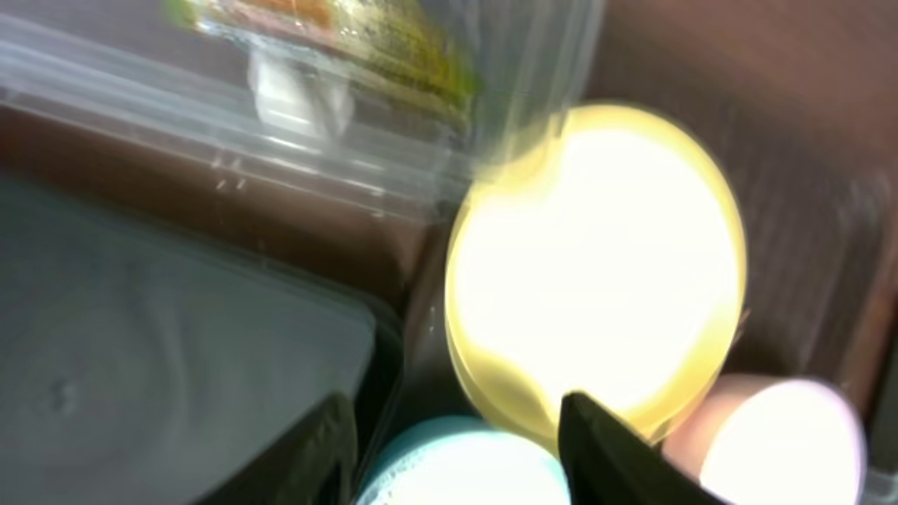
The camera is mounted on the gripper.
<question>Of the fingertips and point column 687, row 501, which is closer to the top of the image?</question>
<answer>the fingertips</answer>
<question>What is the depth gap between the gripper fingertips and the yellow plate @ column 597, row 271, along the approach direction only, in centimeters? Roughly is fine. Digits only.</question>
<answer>16</answer>
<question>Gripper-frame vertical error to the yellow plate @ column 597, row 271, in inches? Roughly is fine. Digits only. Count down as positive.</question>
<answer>+2</answer>
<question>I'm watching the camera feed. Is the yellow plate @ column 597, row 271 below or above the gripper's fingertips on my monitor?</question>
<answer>above</answer>
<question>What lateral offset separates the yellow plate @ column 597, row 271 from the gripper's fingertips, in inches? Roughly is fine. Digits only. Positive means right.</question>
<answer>+3</answer>
